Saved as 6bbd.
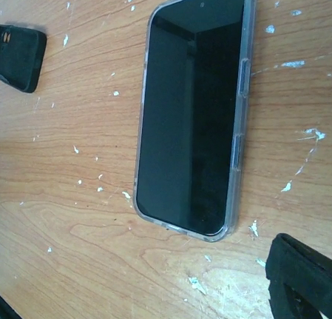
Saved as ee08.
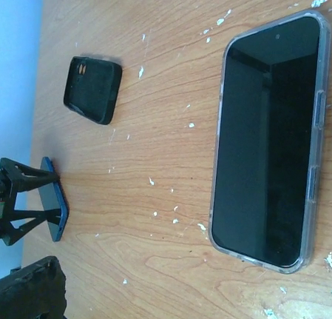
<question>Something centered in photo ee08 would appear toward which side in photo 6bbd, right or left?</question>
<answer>left</answer>
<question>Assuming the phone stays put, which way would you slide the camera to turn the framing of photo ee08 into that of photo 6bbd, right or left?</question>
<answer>right</answer>
